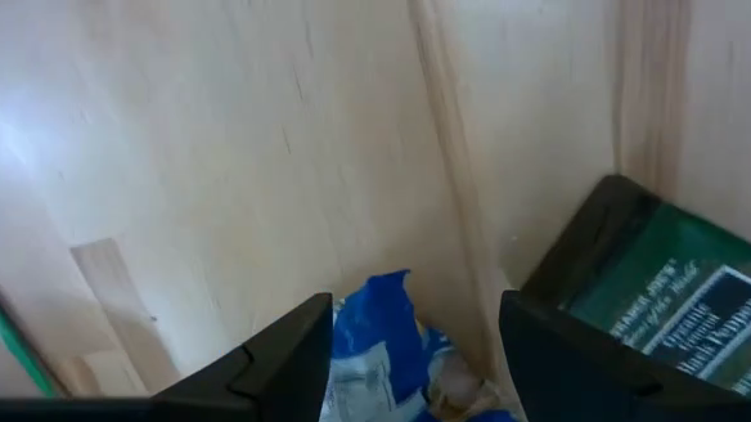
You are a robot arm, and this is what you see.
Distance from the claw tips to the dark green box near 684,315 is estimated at 0.08m.
